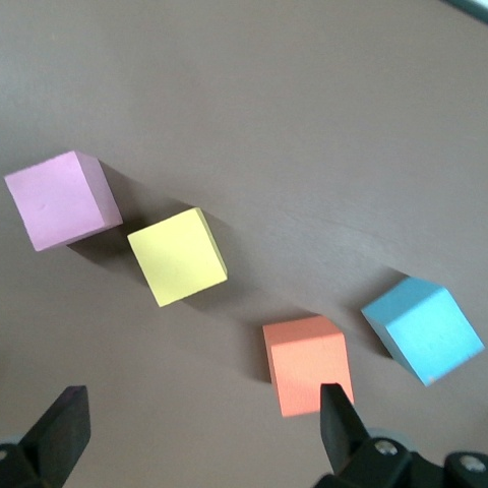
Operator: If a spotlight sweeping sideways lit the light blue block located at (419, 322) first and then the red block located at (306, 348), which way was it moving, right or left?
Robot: left
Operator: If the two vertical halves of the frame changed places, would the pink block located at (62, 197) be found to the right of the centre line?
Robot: yes
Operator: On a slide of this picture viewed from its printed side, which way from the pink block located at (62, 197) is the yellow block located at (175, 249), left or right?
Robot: right
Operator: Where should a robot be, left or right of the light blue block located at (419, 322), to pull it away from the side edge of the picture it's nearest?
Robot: left
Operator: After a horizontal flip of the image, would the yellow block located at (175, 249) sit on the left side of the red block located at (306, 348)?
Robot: no
